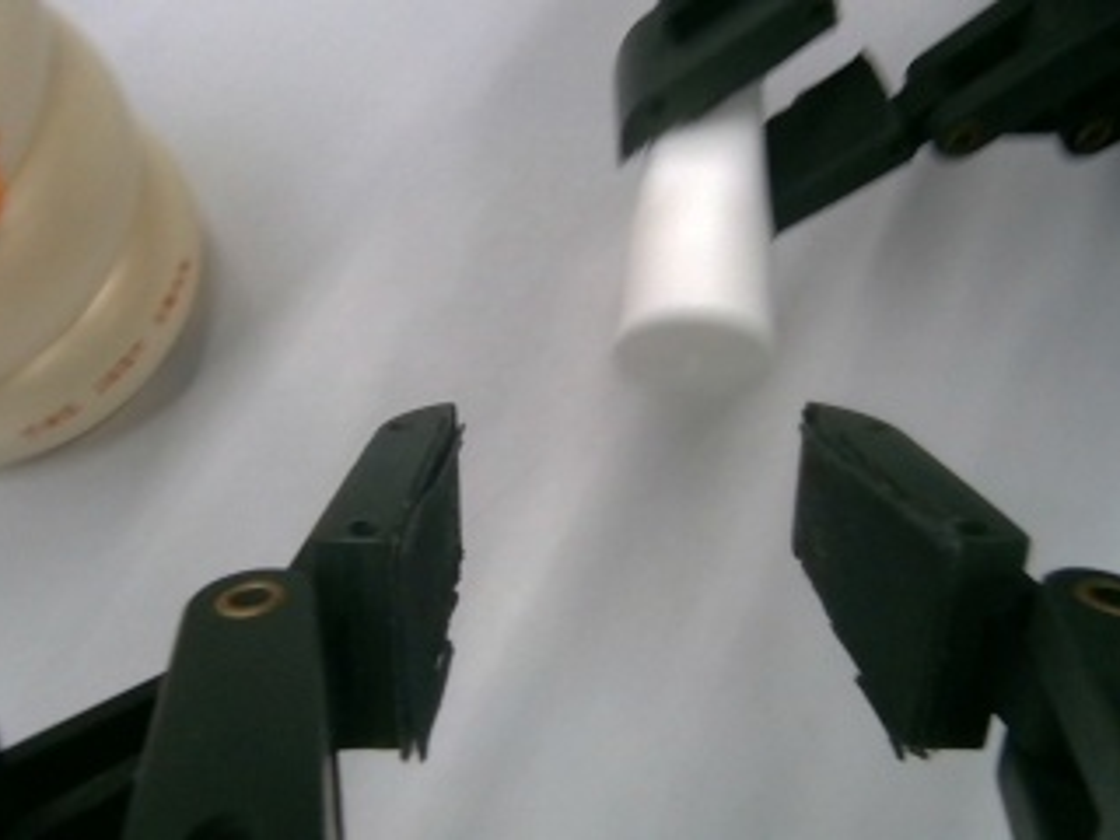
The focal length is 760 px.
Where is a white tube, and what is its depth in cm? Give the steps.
Pixel: (694, 337)
Endpoints: (631, 239), (768, 239)
Apparent size = 768 - 631 = 137 px
Actual size ≈ 2.3 cm
Depth = focal length * actual size / apparent size = 760 * 2.3 / 137 = 12.8 cm
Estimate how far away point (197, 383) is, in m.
0.19
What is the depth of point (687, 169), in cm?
13.1
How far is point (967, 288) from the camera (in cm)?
20.7
